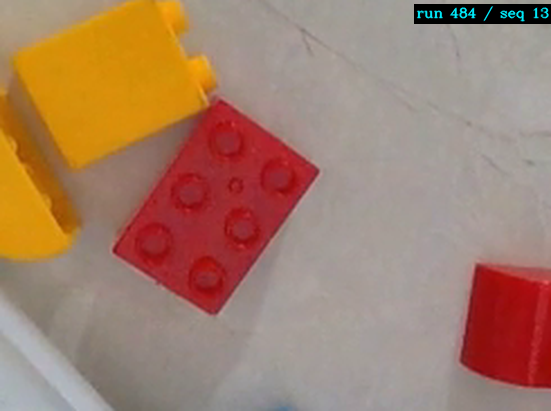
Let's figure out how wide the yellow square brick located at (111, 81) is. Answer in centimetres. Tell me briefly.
Roughly 3.9 cm.
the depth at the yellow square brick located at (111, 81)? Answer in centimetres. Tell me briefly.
21.7 cm.
